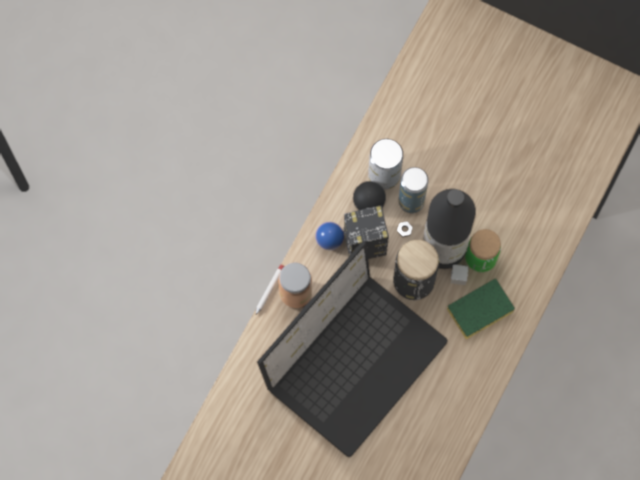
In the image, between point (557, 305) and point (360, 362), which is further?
point (557, 305)

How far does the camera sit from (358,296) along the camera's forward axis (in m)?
3.221

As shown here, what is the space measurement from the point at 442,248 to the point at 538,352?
104.5 centimetres

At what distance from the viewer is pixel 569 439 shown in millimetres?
4021

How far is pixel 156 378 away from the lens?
13.348ft

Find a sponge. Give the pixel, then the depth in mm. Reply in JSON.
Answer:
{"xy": [480, 308], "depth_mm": 3201}

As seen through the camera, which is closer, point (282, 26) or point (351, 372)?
point (351, 372)

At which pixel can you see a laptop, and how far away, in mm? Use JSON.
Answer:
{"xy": [349, 355], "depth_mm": 3185}

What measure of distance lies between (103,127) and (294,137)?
1.636 ft

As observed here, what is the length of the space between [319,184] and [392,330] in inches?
42.50

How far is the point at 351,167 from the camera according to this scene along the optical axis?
3.316 m

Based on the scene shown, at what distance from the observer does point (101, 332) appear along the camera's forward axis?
4104mm

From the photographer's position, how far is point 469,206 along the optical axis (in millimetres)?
3016

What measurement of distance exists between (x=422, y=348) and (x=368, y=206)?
299mm

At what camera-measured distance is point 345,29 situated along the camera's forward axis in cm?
435.4

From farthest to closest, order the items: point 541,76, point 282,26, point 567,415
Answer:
point 282,26, point 567,415, point 541,76

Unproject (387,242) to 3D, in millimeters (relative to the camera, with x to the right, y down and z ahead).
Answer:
(131, 5, 3176)

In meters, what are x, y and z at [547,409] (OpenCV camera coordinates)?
(0.561, 0.418, 4.043)

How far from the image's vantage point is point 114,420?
4.037 metres
